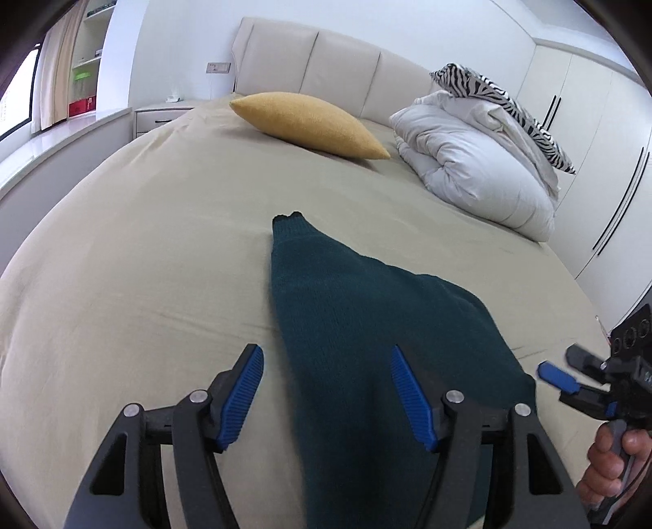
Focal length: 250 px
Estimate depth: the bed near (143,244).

7.4 inches

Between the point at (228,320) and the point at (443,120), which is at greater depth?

The point at (443,120)

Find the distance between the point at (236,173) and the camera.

13.4 inches

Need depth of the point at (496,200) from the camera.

20.6 inches

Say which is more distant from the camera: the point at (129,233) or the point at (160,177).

The point at (160,177)

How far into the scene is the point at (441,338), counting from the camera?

7.7 inches

